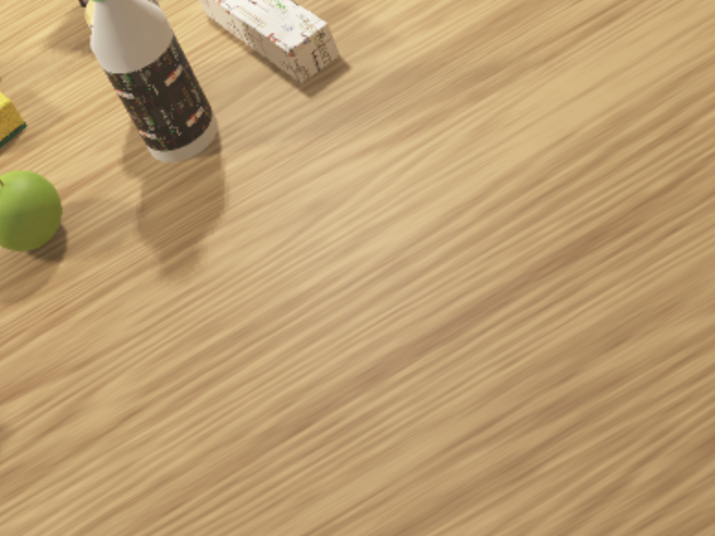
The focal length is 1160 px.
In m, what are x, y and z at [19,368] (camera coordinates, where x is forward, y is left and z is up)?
(0.943, 0.281, -0.084)

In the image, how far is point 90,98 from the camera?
115.7 centimetres

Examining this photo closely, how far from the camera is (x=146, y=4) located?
3.172 feet

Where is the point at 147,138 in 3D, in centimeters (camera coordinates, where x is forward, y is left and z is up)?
(104.0, 19.0, 11.8)

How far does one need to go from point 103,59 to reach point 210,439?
0.345 metres

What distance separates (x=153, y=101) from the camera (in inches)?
39.31

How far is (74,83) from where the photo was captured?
3.877ft

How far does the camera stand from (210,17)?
1183 millimetres

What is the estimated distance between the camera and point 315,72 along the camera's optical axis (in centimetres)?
107.7

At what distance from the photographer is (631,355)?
2.621ft

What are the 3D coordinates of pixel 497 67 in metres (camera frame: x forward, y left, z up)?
(1.015, -0.117, 0.172)

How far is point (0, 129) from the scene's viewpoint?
113.7cm

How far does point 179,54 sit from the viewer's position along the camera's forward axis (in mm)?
997
